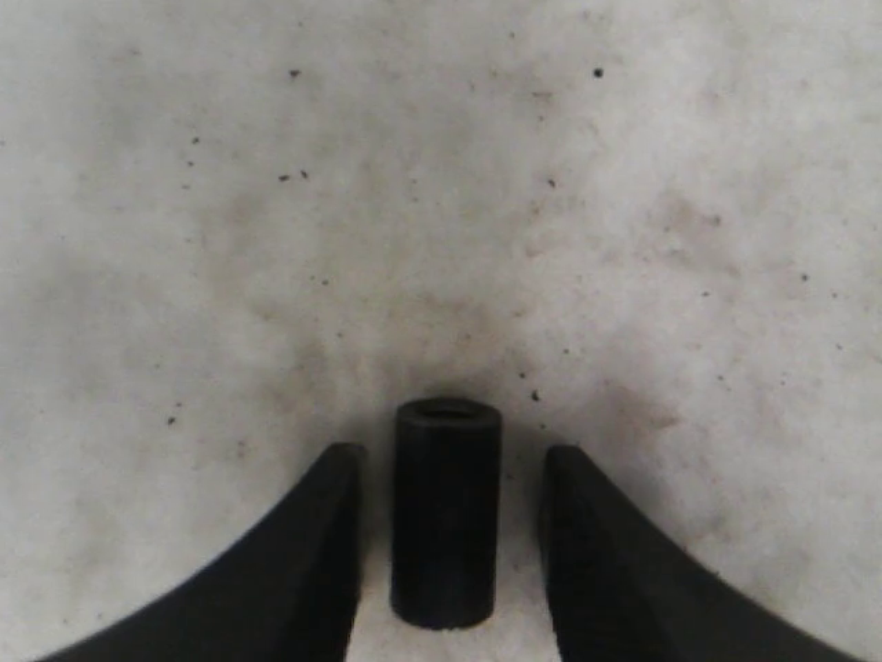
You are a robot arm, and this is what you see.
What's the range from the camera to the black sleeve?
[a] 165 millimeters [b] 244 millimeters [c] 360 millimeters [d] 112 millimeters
[d] 112 millimeters

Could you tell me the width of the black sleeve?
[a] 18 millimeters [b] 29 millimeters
[a] 18 millimeters

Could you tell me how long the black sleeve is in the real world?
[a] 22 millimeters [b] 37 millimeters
[b] 37 millimeters

